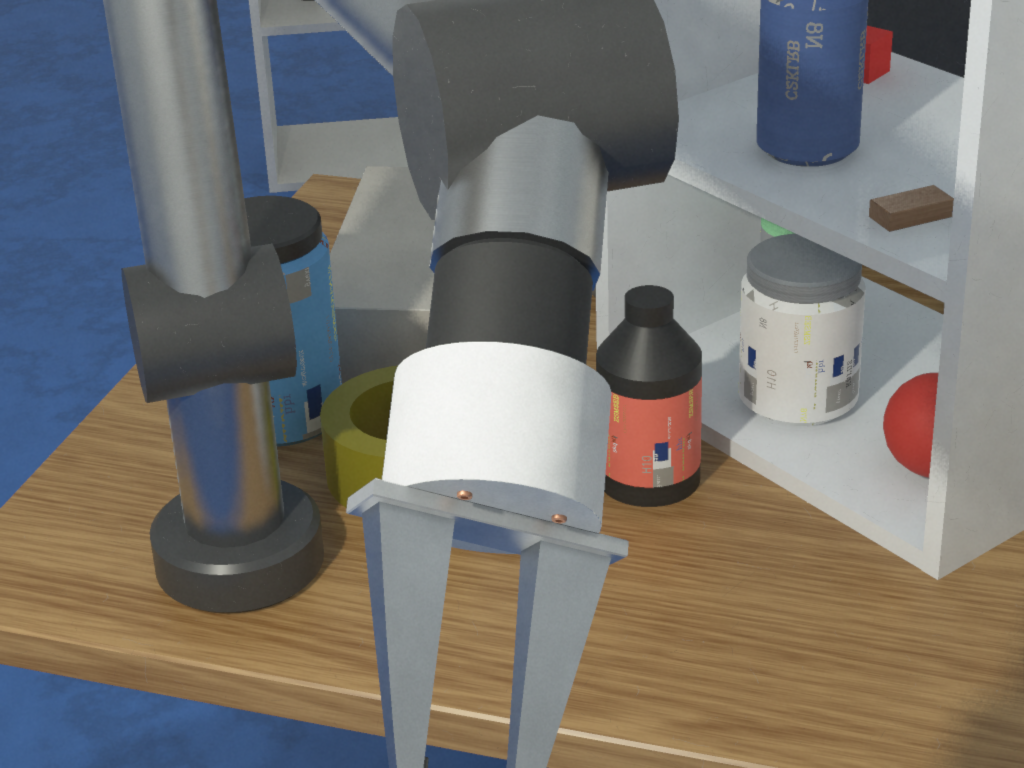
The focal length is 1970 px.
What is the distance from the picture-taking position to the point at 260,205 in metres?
1.280

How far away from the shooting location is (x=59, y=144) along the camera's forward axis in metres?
3.543

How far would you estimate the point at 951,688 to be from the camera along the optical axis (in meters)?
1.071

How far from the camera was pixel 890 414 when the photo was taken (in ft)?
3.965

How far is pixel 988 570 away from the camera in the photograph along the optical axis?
1.161 m

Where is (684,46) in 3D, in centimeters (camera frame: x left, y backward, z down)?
(-11.2, -127.5, -21.9)

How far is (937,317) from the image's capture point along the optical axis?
4.586 feet

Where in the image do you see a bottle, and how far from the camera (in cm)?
(652, 403), 119.1 cm

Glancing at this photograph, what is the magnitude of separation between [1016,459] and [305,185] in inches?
28.27

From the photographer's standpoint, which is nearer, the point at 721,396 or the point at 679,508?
the point at 679,508

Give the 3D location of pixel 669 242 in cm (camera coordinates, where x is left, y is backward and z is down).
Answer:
(-10.7, -134.0, -9.6)

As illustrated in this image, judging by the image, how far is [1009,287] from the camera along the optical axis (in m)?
1.082

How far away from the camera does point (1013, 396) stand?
1.128 meters

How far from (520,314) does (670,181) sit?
688 millimetres

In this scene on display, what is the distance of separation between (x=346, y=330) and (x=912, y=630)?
1.469 feet

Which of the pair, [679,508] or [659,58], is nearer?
[659,58]

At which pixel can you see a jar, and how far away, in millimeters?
(800, 331), 1238 millimeters

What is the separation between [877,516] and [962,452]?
0.297 ft

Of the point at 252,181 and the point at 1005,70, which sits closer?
the point at 1005,70
